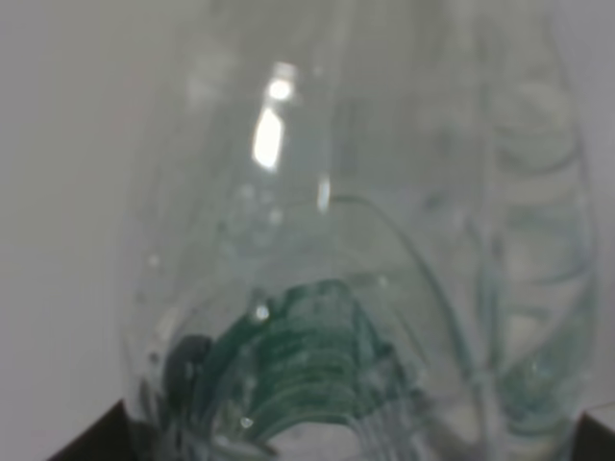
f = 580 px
| the spot at column 87, row 370 observed depth (inches) | 11.9 |
| the spot at column 100, row 178 range from camera (inches) | 11.9 |
| depth reading for the spot at column 18, row 258 (inches) | 11.8 |
